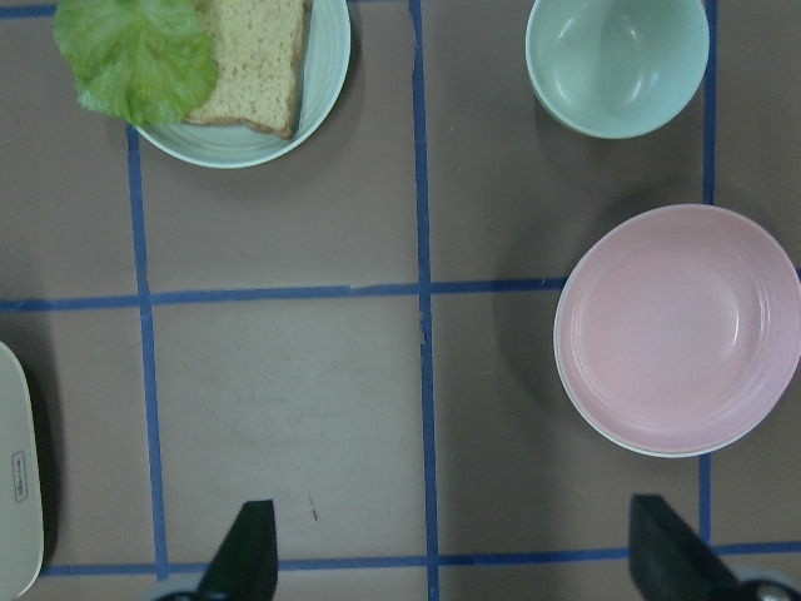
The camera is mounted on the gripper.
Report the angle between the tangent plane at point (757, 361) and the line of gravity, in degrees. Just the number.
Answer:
60
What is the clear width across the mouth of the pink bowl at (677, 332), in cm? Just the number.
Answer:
19.7
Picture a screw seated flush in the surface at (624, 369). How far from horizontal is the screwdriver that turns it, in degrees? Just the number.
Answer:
87
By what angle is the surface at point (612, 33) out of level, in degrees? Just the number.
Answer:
5
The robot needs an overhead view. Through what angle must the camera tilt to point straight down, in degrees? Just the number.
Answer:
4
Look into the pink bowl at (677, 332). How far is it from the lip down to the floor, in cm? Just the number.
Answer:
2.6
